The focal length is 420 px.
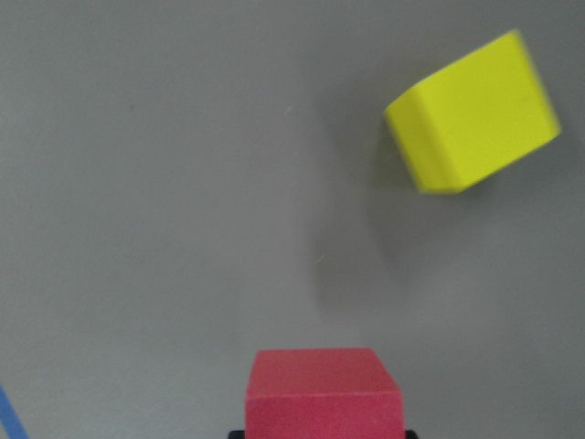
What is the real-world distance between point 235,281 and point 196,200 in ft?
0.158

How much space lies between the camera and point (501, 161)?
0.191 metres

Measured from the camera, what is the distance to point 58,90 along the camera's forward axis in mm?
220

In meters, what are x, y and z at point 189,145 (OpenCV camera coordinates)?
(-0.054, -0.040, 0.224)

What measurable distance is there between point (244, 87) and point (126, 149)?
0.070 metres

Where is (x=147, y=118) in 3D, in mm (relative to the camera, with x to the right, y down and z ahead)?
(-76, -54, 222)

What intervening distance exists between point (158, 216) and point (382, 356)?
0.144m

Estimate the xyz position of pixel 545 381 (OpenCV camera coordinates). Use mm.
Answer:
(143, 91, 239)

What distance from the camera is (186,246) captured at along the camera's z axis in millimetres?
228

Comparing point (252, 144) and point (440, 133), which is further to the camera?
point (252, 144)

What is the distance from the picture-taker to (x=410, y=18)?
0.732 ft

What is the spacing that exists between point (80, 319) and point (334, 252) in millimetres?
141

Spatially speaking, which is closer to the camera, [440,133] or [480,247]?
[440,133]

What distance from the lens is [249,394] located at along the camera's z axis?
135 mm

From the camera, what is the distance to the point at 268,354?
16.9cm

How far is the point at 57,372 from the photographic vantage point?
0.230 metres

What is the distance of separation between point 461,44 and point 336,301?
0.501ft

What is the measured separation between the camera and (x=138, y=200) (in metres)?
0.225

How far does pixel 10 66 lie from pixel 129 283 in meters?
0.128

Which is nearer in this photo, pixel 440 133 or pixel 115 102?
pixel 440 133

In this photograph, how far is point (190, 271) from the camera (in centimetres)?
22.9
